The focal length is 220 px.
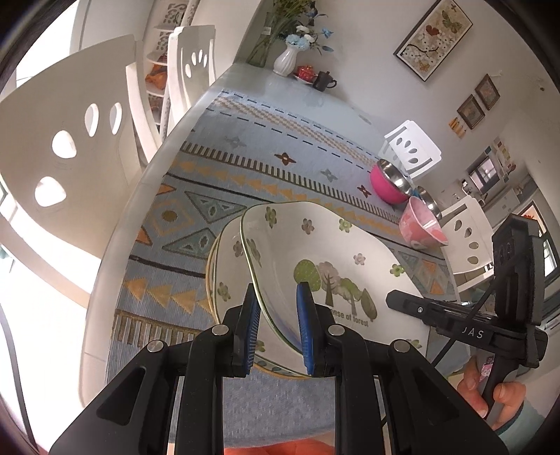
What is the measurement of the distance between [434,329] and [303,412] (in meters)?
0.327

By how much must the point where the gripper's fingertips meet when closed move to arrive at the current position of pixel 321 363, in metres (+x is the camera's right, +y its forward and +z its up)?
(0.016, -0.066, -0.011)

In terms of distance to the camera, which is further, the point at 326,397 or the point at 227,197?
the point at 227,197

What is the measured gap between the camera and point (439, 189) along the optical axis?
1.496m

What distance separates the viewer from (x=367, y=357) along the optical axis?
6.0cm

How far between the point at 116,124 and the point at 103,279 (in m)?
0.262

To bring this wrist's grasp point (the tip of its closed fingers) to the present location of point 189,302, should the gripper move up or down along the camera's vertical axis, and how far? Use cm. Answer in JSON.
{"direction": "down", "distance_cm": 3.3}

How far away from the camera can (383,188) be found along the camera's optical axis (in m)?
0.432

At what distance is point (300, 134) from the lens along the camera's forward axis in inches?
18.82

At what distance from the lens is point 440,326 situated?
11.4 centimetres

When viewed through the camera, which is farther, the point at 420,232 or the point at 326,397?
the point at 420,232

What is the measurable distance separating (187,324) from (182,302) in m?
0.023

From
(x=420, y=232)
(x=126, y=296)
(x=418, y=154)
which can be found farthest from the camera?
(x=418, y=154)

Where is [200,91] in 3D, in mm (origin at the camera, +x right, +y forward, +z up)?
(-256, 564, 468)

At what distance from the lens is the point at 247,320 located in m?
0.085

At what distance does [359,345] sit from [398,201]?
0.465 m

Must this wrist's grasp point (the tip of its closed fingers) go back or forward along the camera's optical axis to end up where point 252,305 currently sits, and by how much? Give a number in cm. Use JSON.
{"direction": "back", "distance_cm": 3.4}

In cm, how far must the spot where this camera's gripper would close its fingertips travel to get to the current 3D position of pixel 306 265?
6.3

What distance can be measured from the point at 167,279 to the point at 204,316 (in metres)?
0.053

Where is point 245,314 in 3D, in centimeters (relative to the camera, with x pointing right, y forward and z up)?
(-1.4, 8.9, -3.5)

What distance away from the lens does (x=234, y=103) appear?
44.4 cm

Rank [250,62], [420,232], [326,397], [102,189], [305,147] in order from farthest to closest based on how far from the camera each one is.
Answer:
[250,62] → [305,147] → [420,232] → [102,189] → [326,397]

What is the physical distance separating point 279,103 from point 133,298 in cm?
61.1

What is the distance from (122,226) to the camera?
197mm

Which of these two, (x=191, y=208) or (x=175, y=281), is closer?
(x=175, y=281)

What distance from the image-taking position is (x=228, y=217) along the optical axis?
10.46 inches

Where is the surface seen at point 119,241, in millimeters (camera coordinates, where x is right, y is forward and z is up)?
(-172, 187, -8)
